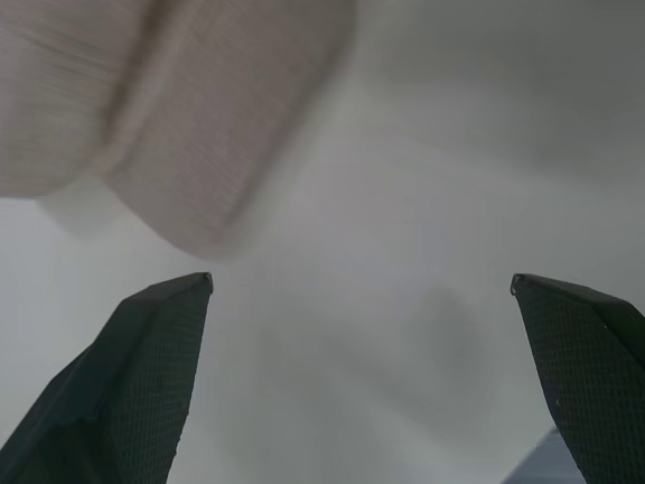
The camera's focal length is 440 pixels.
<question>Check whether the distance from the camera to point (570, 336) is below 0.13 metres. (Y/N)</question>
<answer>Y.</answer>
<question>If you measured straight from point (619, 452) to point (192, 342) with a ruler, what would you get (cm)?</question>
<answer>Roughly 7.8 centimetres.</answer>
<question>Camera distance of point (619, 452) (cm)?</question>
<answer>Roughly 6.6 centimetres.</answer>
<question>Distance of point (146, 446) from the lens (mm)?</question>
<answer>Roughly 67 millimetres.</answer>
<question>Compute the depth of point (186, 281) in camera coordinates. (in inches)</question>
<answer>Roughly 3.6 inches.</answer>
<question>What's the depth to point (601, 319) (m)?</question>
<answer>Roughly 0.071 metres.</answer>
